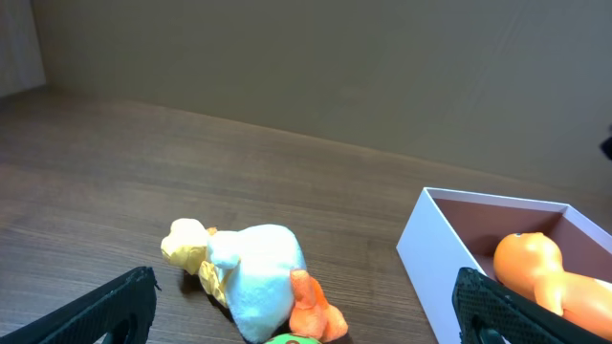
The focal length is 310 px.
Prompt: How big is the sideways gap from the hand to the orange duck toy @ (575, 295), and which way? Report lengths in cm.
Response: 24.7 centimetres right

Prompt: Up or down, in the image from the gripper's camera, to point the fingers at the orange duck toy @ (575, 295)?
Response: down

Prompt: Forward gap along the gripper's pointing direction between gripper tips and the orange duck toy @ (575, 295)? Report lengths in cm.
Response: 13.4 centimetres

